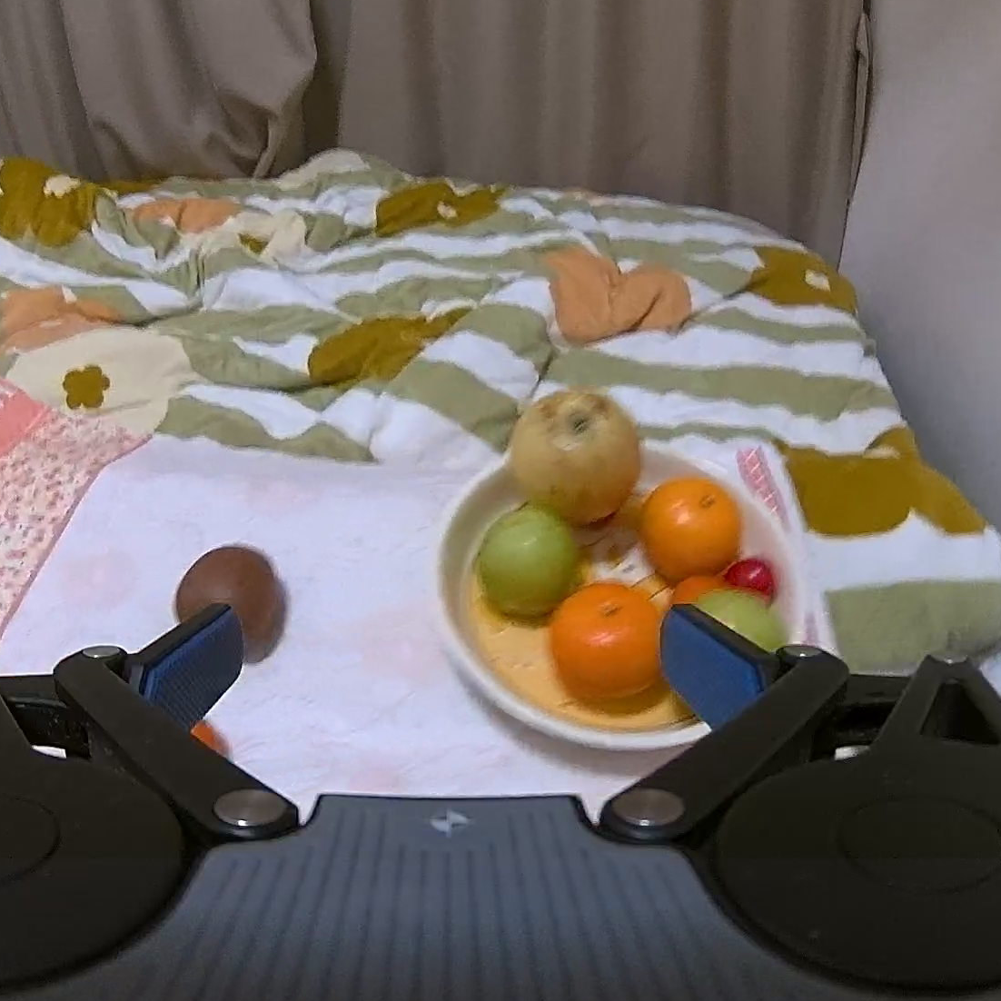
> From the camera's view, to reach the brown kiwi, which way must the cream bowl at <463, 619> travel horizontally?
left
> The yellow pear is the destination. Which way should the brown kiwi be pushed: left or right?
right
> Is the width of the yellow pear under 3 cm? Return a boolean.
false
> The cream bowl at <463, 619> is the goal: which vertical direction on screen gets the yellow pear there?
down
